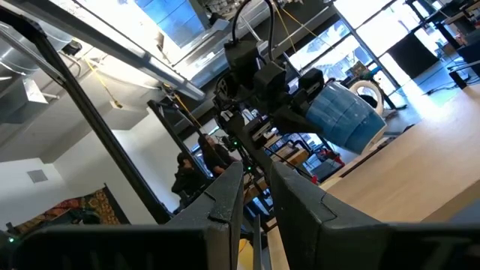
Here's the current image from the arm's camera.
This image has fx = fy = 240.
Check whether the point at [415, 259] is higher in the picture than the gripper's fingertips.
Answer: no
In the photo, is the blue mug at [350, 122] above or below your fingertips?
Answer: above
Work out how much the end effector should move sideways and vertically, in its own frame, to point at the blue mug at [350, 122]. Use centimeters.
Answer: 15.2 centimeters to the right; 5.2 centimeters down
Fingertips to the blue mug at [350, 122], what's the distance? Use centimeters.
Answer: 29.4 centimeters
